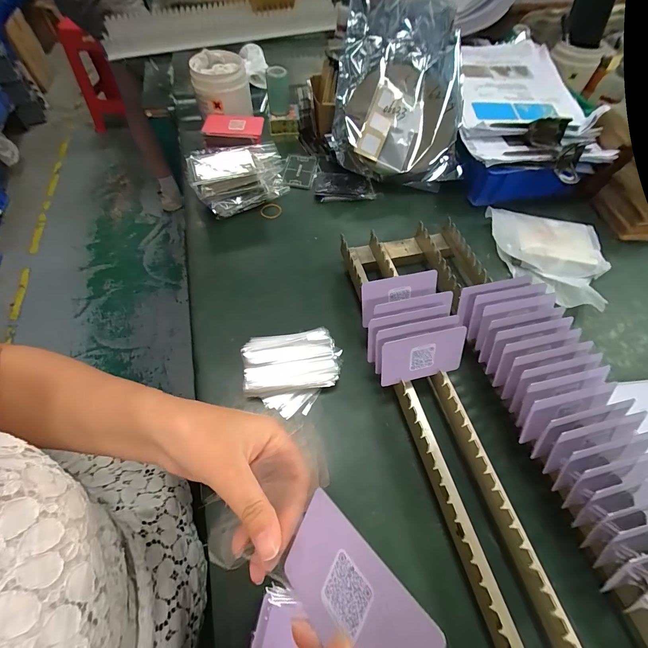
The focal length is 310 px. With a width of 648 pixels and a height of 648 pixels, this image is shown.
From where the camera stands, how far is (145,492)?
362 mm

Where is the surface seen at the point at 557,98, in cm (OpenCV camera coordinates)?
(40.5, -39.3, 54.3)

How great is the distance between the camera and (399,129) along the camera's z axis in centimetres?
48.4

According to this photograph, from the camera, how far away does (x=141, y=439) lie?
0.734ft

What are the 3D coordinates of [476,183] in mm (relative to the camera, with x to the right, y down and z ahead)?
(240, -222, 492)

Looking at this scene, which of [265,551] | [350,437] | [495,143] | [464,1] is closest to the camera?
[265,551]

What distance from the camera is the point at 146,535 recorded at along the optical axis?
32.1 cm

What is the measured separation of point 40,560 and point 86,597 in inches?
1.62

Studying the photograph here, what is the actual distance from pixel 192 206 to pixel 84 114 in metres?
2.290

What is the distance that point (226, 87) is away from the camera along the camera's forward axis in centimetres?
51.6

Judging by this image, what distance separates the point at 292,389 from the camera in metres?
0.336

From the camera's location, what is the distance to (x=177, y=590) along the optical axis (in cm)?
31.8

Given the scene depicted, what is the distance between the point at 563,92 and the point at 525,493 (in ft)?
2.166

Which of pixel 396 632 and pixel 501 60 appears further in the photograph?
pixel 501 60

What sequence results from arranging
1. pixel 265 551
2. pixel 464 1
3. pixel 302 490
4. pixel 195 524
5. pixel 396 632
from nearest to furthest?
pixel 396 632 → pixel 265 551 → pixel 302 490 → pixel 195 524 → pixel 464 1

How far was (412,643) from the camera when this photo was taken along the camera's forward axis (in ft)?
0.401

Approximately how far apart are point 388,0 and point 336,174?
0.256 metres

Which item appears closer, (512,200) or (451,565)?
(451,565)

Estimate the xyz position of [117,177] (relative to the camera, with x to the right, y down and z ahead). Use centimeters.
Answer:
(-111.7, -79.4, 169.1)

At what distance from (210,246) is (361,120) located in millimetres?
295

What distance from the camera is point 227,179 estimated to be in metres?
0.437

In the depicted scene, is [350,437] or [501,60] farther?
[501,60]
